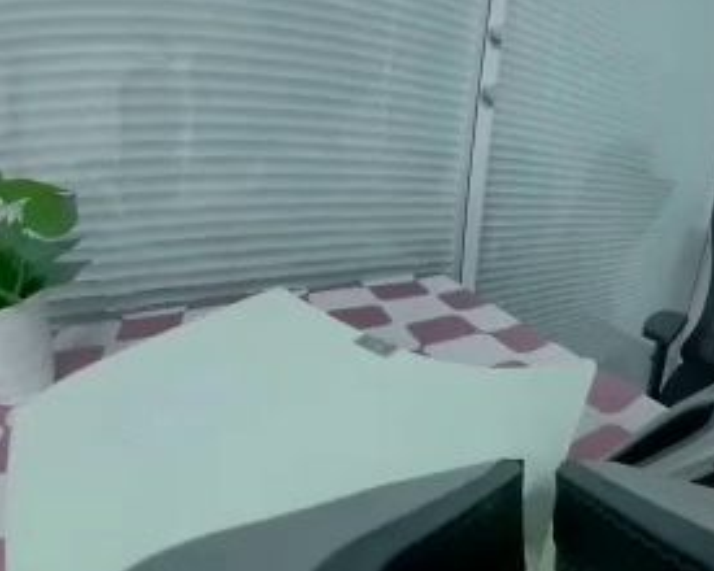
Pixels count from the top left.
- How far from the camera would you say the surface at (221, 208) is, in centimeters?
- I'd say 60.2 centimeters.
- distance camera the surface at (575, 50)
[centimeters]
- That's 65.1 centimeters.
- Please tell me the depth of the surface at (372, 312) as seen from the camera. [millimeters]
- Around 565 millimeters.
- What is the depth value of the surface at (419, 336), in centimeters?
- 49.4 centimeters or so.
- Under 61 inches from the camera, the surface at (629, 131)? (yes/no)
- yes
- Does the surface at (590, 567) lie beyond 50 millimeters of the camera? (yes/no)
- yes
